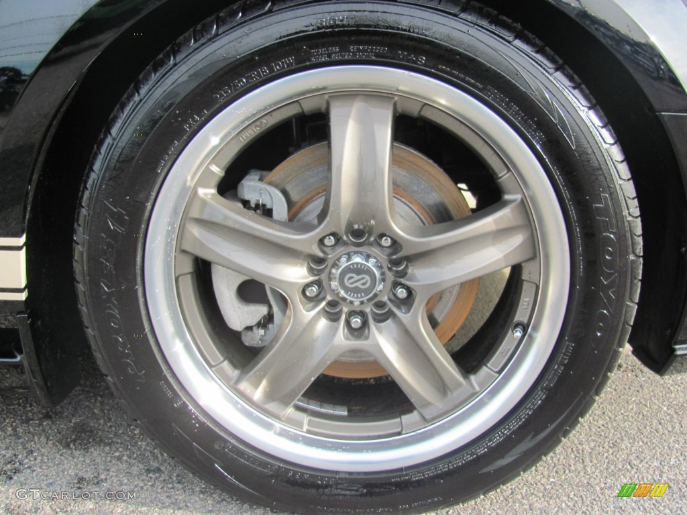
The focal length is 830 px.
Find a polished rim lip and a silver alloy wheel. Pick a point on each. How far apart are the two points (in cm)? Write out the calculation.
Polished rim lip: pixel (333, 447), depth ≈ 99.3 cm
Silver alloy wheel: pixel (346, 210), depth ≈ 93.8 cm
Difference in the image plane ≈ 28.2 cm
Depth difference = 99.3 − 93.8 = 5.5 cm
Straight-line distance = √(difference in the image plane² + depth difference²) = √(28.2² + 5.5²) = 28.7 cm
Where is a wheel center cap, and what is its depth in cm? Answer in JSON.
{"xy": [356, 277], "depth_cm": 96.5}
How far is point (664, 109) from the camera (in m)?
0.885
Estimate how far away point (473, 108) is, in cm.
89.6
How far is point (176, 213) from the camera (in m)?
0.932
